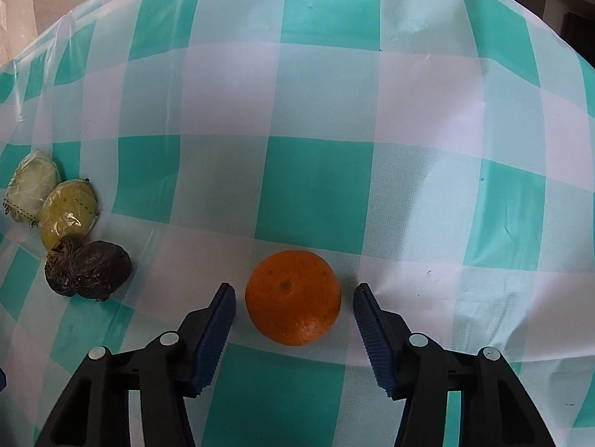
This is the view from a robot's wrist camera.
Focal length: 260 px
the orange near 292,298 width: 39mm
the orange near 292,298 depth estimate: 96mm
